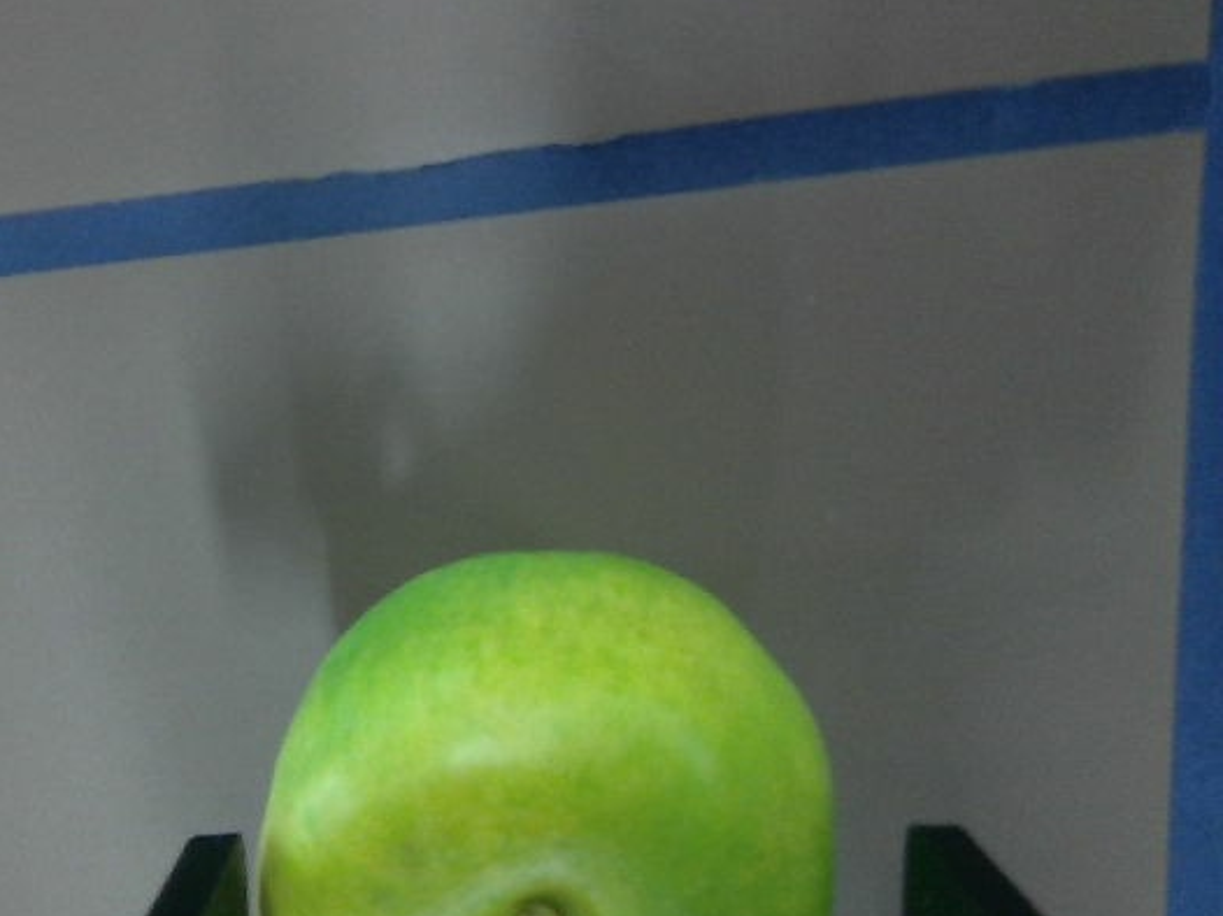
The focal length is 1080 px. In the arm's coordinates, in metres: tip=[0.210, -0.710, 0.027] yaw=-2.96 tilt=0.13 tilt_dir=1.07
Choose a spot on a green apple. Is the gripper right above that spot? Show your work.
Green apple: pixel (549, 805)
Where the gripper would land: (568, 853)
Error right in the image ≈ -0.002 m
Error up in the image ≈ 0.025 m
Image right, in the arm's axes = (cos(yaw), sin(yaw)) = (cos(-2.96), sin(-2.96)) = (-0.984, -0.181)
Image up, in the arm's axes = (-sin(yaw), cos(yaw)) = (0.181, -0.984)
Move = error right * image right + error up * image up = -0.002 * (-0.984, -0.181) + 0.025 * (0.181, -0.984) = (0.006, -0.024) m
Target = tip + move = (0.210, -0.710) + (0.006, -0.024) = (0.216, -0.734) m
Distance to move = sqrt(0.006^2 + (-0.024)^2) = 0.025 m
Lined up (within 0.02 m)? 0.025 >= 0.02, so no
